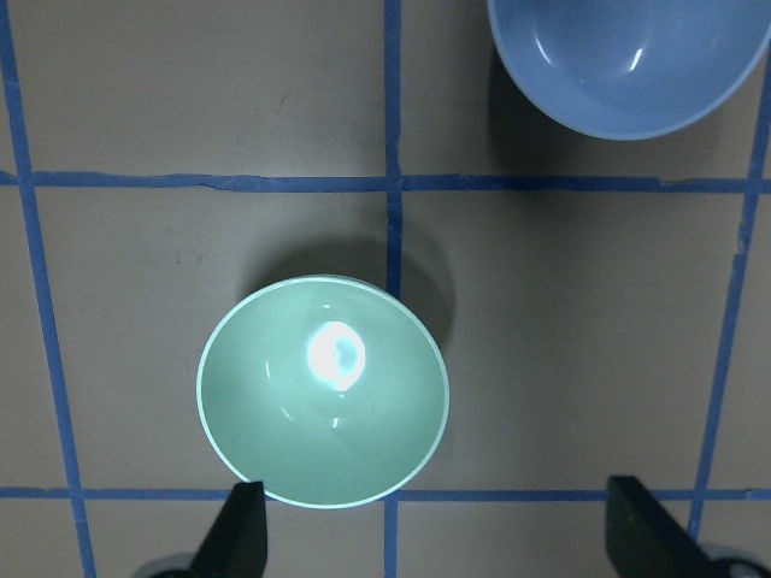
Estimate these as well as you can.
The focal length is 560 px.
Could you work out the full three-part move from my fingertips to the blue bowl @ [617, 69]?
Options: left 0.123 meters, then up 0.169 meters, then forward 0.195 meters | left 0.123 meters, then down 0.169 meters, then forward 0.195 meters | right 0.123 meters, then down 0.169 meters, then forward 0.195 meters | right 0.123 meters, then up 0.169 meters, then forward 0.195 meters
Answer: right 0.123 meters, then up 0.169 meters, then forward 0.195 meters
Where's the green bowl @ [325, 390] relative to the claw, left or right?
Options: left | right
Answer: left
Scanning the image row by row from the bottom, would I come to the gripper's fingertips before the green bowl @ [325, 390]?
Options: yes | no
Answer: yes
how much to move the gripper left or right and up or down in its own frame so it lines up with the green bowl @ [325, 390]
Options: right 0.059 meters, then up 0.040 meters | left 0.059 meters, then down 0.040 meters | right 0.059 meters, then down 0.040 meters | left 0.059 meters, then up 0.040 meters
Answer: left 0.059 meters, then down 0.040 meters
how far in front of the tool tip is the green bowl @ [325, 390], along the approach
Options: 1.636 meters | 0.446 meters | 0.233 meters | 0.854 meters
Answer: 0.233 meters
